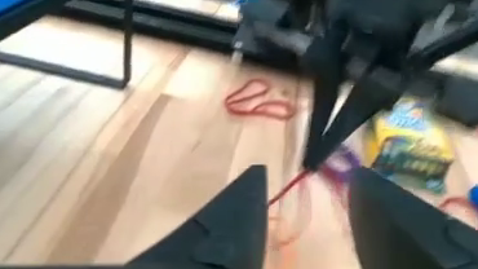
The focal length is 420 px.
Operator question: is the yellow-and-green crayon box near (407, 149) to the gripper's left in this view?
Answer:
nope
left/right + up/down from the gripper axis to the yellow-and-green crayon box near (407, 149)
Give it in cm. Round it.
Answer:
right: 12 and down: 11
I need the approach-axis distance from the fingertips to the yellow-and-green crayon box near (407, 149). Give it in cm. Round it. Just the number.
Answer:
26
